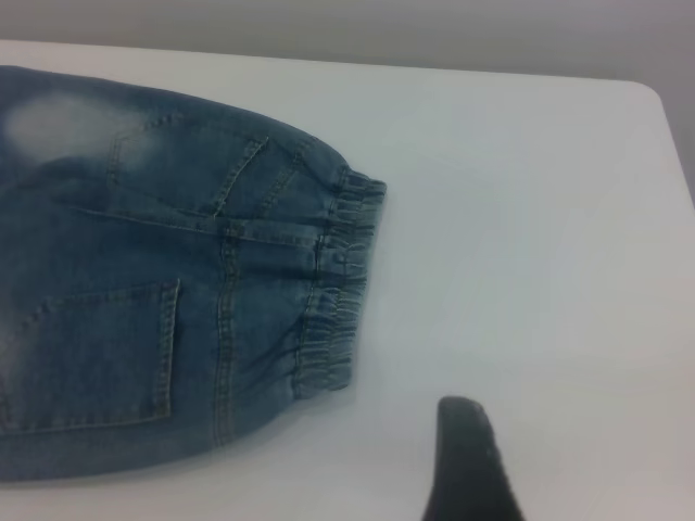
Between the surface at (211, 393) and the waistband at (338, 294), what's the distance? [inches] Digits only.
5.0
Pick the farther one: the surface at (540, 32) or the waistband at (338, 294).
surface at (540, 32)
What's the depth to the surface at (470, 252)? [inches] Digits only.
22.7
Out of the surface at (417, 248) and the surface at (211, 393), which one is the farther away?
surface at (417, 248)
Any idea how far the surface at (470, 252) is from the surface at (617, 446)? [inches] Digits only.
7.7
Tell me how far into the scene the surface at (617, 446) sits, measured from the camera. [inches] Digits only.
18.4
